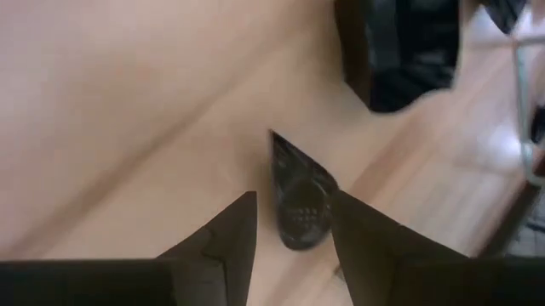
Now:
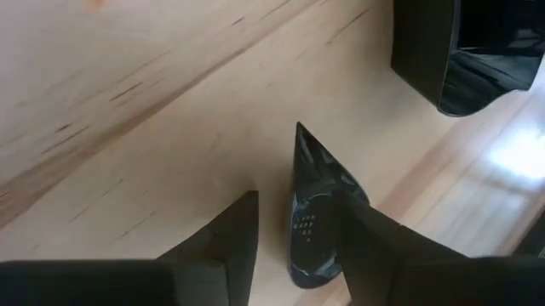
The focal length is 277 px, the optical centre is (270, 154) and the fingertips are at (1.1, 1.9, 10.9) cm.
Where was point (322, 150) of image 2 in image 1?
[294, 151]
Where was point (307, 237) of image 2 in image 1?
[293, 216]
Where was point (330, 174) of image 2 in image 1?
[304, 169]
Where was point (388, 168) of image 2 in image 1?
[355, 158]
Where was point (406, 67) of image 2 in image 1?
[353, 83]
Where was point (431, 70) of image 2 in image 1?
[363, 86]
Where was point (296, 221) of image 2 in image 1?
[282, 203]
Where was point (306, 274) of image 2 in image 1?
[293, 240]
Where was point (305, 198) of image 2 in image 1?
[287, 188]
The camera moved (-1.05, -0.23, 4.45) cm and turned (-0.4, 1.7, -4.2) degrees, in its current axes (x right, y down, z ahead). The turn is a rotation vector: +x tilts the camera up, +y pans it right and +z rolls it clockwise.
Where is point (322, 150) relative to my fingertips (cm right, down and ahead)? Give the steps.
Match in image 1: (294, 151)
Lens distortion: small
Corrected for the turn = (294, 151) rotated by (0.4, -1.7, 4.2) degrees = (286, 151)
Parallax in x = 286 − 322 = -36 px
Pixels from centre = 286 − 270 = 16 px
Depth = (focal length × move right − pixels from centre × move ahead) ÷ parallax = (277 × (-1.05) − 16 × 4.45) ÷ (-36) = (-290.85 − 71.2) ÷ (-36) = -362.05 ÷ (-36) = 10.1 cm
Right of the camera = (x − centre x) × depth ÷ focal length = (322 − 270) × 10.1 ÷ 277 = 1.9 cm
Down from the camera = (y − centre y) × depth ÷ focal length = (150 − 154) × 10.1 ÷ 277 = -0.1 cm
Offset = (right, down, depth) − fingertips = (1.9, -0.1, 10.1) − (1.1, 1.9, 10.9) = (0.8, -2.0, -0.8) cm
Between the fingers? no
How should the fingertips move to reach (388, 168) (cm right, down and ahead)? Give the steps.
Match in image 1: (355, 158)
Lens distortion: small
Corrected for the turn = (355, 158) rotated by (0.4, -1.7, 4.2) degrees = (346, 162)
Parallax in x = 346 − 388 = -42 px
Pixels from centre = 346 − 270 = 76 px
Depth = (focal length × move right − pixels from centre × move ahead) ÷ parallax = (277 × (-1.05) − 76 × 4.45) ÷ (-42) = (-290.85 − 338.2) ÷ (-42) = -629.05 ÷ (-42) = 15.0 cm
Right of the camera = (x − centre x) × depth ÷ focal length = (388 − 270) × 15.0 ÷ 277 = 6.4 cm
Down from the camera = (y − centre y) × depth ÷ focal length = (168 − 154) × 15.0 ÷ 277 = 0.8 cm
Offset = (right, down, depth) − fingertips = (6.4, 0.8, 15.0) − (1.1, 1.9, 10.9) = (5.3, -1.1, 4.1) cm
Between the fingers? no
